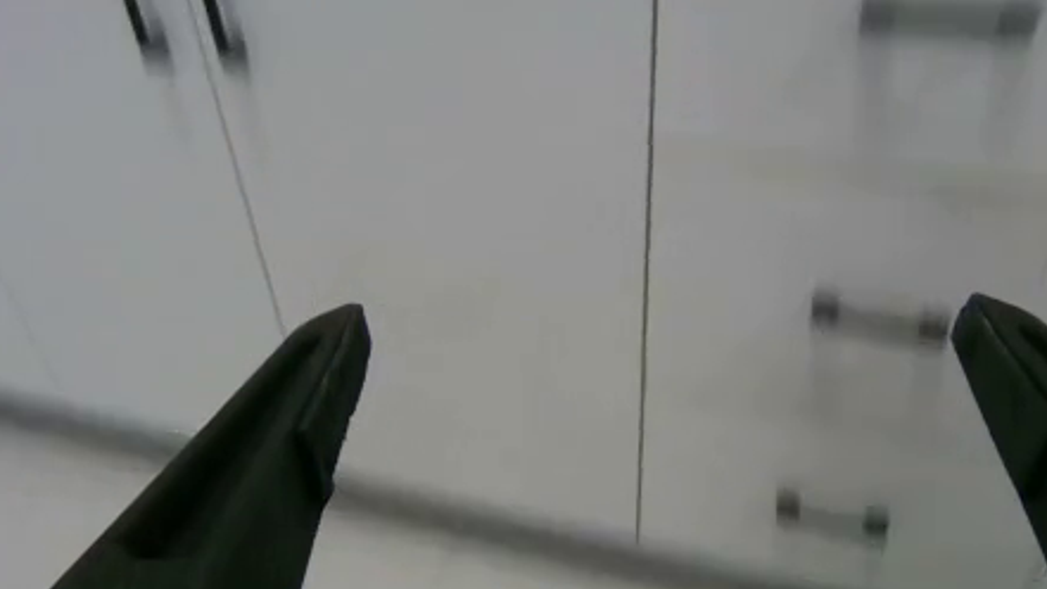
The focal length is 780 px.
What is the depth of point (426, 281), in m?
0.715
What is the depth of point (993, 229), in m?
0.541
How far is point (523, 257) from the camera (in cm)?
66.8
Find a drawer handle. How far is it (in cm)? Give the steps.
Pixel: (998, 20)
Edge pixels: (860, 12), (1038, 19)
Span in pixels = √((1038 − 860)² + (19 − 12)²) = 178 px
True span ≈ 10.4 cm
Depth = focal length × true span ÷ span in pixels = 780 × 10.4 ÷ 178 = 45.6 cm
